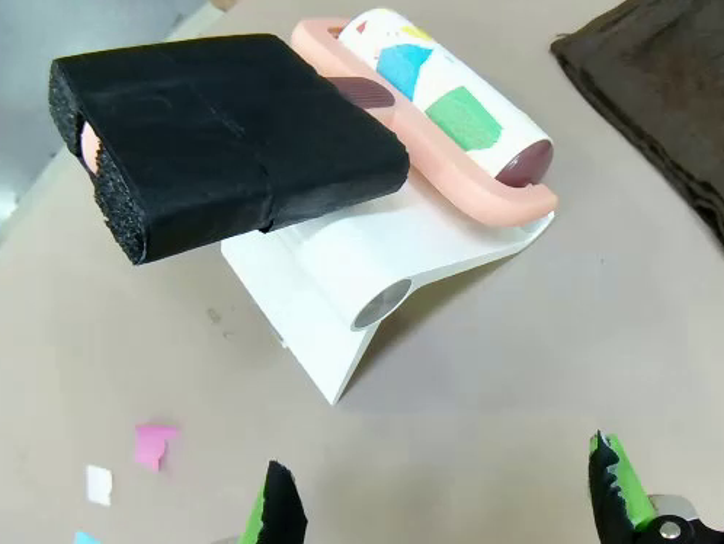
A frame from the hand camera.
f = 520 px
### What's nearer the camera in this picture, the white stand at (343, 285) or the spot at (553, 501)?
the white stand at (343, 285)

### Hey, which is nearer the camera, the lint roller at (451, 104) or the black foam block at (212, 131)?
the black foam block

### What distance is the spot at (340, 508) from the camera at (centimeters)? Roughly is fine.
23 cm

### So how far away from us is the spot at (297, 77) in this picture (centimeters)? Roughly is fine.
16 cm

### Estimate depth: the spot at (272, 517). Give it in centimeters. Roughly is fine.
11 cm

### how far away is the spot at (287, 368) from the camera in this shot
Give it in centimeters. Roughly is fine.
25 cm

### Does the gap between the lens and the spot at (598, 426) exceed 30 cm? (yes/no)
no

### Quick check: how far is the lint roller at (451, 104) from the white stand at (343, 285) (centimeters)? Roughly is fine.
9 cm

